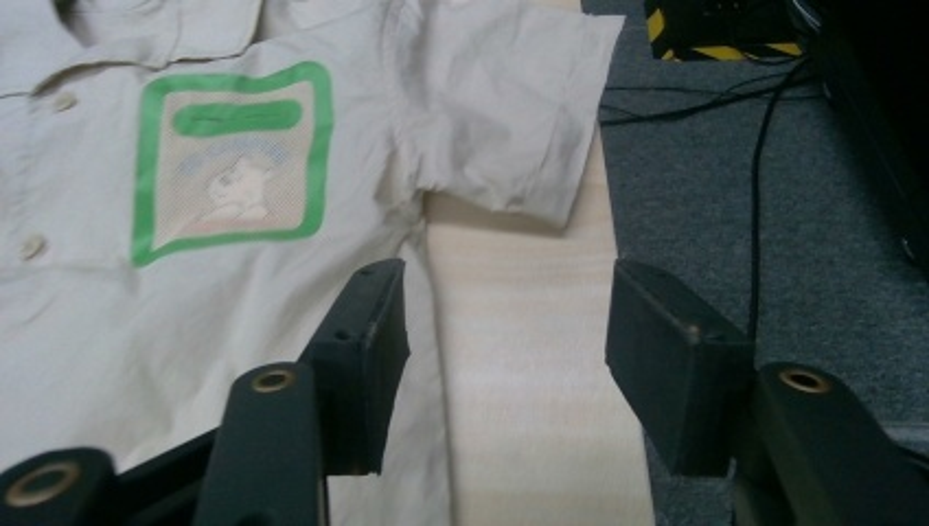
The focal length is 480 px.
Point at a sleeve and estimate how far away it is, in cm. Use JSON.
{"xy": [500, 64], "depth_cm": 25.0}
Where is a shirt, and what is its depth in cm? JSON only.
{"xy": [233, 132], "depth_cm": 24.7}
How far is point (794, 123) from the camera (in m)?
1.058
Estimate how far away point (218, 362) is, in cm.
18.4
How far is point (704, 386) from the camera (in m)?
0.071
